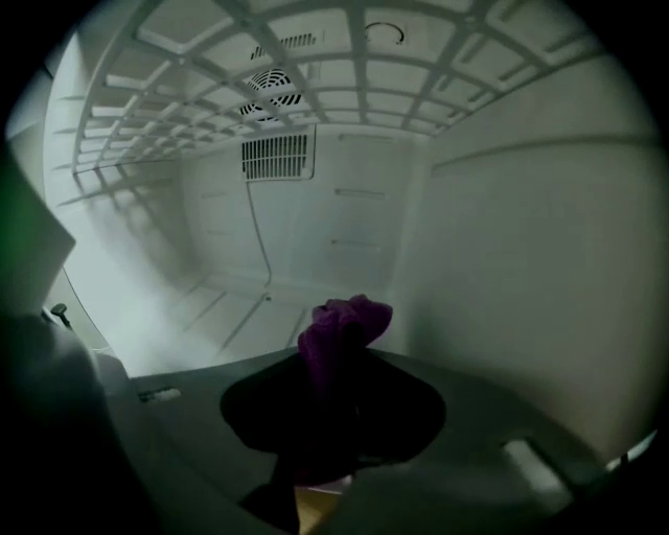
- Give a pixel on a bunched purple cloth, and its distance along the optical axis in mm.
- (344, 327), 83 mm
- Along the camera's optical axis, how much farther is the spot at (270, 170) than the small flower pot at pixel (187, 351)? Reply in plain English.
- There isn't a small flower pot in this view.
